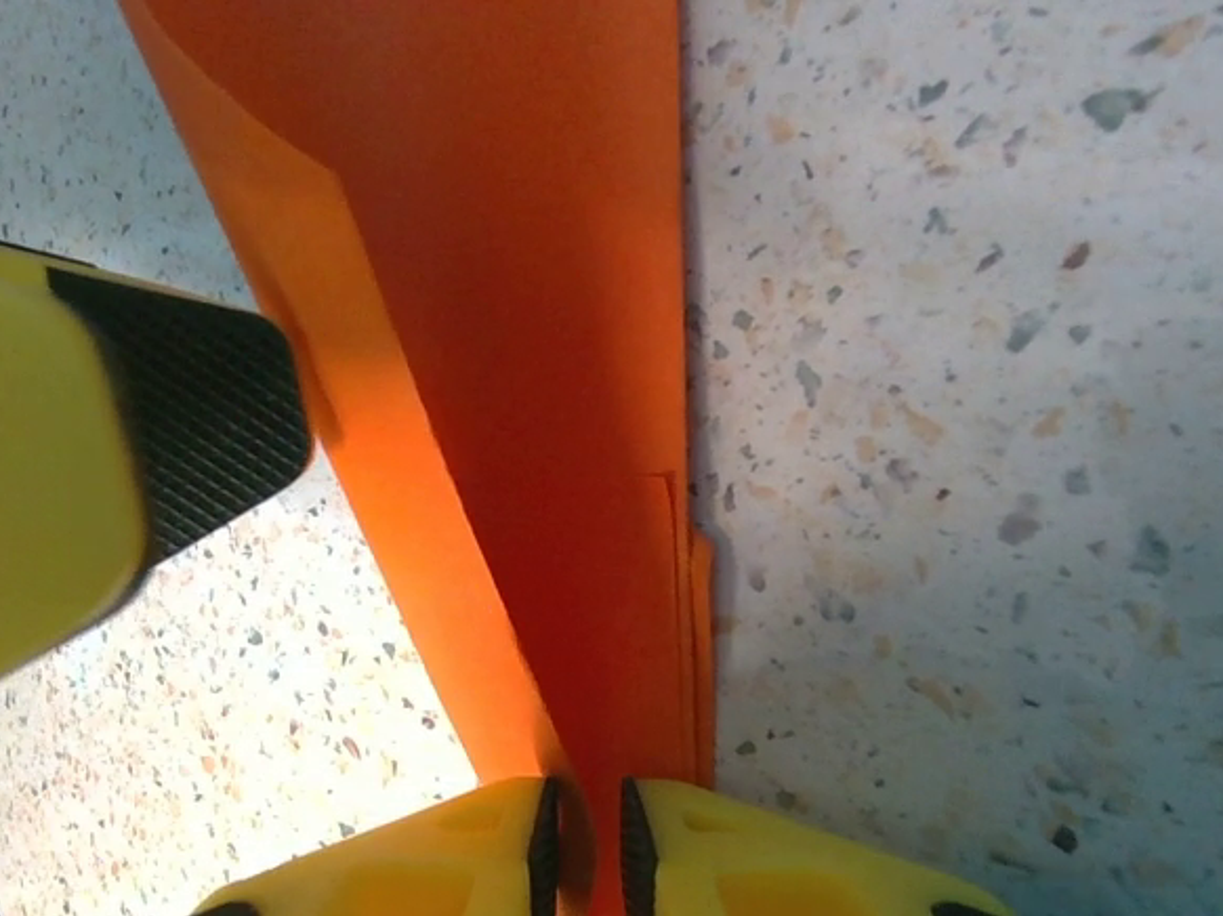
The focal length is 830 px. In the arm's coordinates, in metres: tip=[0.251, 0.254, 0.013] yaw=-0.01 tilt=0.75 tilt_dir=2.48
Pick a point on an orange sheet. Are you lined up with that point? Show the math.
Orange sheet: pixel (442, 179)
Where the gripper would land if lowered straight down: (616, 804)
Gap right in the image ≈ -0.020 m
Gap up in the image ≈ 0.076 m
Image right, in the arm's axes = (cos(yaw), sin(yaw)) = (cos(-0.01), sin(-0.01)) = (1.000, -0.010)
Image up, in the arm's axes = (-sin(yaw), cos(yaw)) = (0.010, 1.000)
Move = gap right × image right + gap up × image up = -0.020 × (1.000, -0.010) + 0.076 × (0.010, 1.000) = (-0.019, 0.076) m
Goal = tip + move = (0.251, 0.254) + (-0.019, 0.076) = (0.232, 0.330) m
Length of the move = √((-0.019)² + 0.076²) = 0.078 m
Lined up (within 0.02 m)? 0.078 ≥ 0.02, so no
